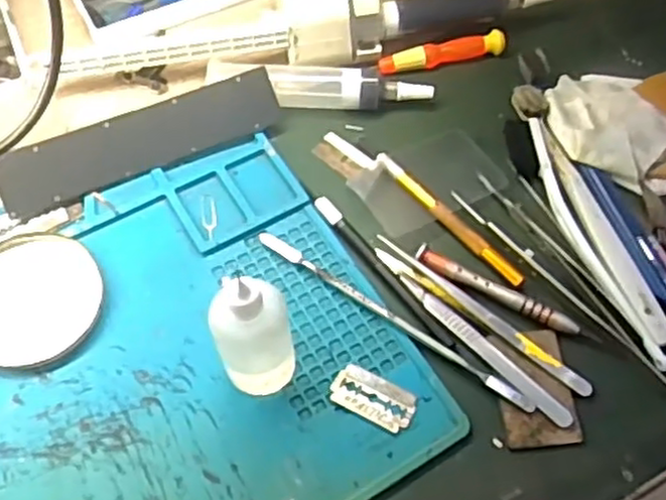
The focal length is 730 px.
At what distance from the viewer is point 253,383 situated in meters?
0.36

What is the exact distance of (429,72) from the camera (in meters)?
0.48

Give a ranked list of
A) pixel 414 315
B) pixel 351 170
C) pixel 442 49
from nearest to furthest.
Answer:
1. pixel 414 315
2. pixel 351 170
3. pixel 442 49

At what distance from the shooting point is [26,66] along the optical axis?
483mm

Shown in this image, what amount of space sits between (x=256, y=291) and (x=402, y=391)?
10.2cm

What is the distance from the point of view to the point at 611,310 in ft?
1.25

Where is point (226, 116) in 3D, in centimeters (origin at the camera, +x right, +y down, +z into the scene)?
(-6.5, -8.1, 45.0)

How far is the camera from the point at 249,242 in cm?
41.7

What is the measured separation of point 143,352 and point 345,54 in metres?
0.23

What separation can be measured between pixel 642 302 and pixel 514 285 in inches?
2.68

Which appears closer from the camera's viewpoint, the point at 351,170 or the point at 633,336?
the point at 633,336

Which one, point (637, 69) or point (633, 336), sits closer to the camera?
point (633, 336)

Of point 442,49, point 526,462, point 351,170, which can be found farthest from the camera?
point 442,49

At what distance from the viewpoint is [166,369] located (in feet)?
1.24

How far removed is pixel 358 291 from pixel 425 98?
0.14 m

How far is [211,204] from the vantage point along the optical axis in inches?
16.92

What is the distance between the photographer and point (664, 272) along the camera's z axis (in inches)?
15.44

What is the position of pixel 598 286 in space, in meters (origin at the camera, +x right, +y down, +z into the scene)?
(0.144, 0.020, 0.391)

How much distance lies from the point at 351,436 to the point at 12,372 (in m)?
0.17

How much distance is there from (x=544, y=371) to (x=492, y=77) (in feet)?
0.68

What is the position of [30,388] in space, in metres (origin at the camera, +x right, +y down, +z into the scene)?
(-0.152, 0.070, 0.376)

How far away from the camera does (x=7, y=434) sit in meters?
0.36

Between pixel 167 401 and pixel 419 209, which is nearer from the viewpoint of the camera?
pixel 167 401
